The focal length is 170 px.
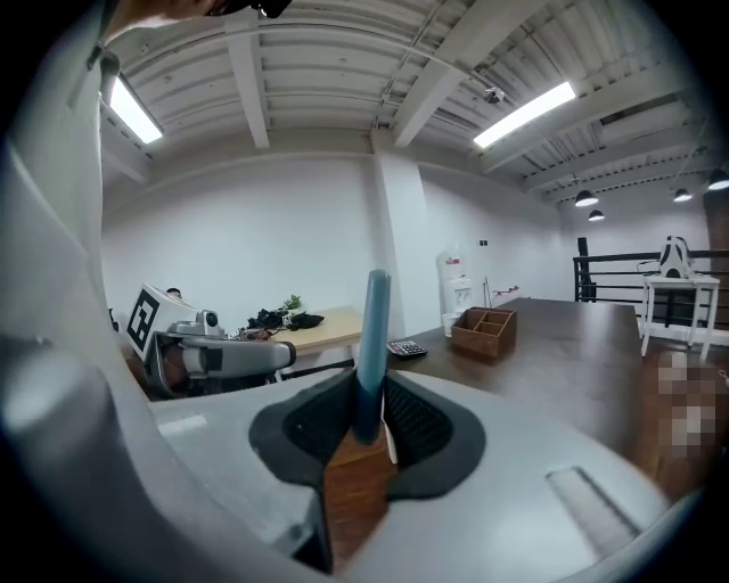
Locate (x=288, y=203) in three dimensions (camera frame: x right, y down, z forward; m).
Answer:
(-0.841, -0.917, 1.620)

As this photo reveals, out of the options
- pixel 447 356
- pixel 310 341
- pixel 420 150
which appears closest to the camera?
pixel 447 356

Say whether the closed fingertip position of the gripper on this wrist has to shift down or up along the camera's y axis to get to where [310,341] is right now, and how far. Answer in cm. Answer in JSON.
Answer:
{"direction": "down", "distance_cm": 21.3}

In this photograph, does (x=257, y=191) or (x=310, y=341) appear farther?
(x=257, y=191)

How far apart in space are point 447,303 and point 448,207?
134.9 centimetres

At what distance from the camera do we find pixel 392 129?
64.50 inches

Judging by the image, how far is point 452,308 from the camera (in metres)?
2.013

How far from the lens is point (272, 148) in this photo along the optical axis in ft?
4.694

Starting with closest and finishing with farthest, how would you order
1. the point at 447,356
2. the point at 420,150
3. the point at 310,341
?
the point at 447,356, the point at 310,341, the point at 420,150

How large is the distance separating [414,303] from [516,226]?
9.397 feet

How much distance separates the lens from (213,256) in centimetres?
142.2

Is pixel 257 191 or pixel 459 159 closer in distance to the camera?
pixel 257 191

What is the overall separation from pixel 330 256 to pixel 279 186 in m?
0.970

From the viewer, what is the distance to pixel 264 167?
1.510 metres

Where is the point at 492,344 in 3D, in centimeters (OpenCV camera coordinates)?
(37.3, 16.4, 44.4)

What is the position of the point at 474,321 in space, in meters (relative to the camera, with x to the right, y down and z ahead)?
(0.416, 0.124, 0.615)

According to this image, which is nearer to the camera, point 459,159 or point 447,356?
point 447,356

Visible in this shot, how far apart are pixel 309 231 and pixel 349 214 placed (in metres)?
0.474

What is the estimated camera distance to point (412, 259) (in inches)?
70.77

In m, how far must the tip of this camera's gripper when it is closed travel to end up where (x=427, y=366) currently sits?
0.445

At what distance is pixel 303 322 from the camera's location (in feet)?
3.606

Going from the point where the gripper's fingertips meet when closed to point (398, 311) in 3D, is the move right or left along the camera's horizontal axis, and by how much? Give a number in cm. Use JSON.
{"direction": "right", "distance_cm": 32.8}

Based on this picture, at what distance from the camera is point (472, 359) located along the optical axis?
45.6 cm

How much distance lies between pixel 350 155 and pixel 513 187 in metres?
3.319

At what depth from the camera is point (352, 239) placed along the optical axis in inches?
72.13

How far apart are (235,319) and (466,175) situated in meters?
3.697

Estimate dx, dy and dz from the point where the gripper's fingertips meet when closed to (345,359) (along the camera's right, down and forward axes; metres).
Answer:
(-0.249, 0.721, 1.744)
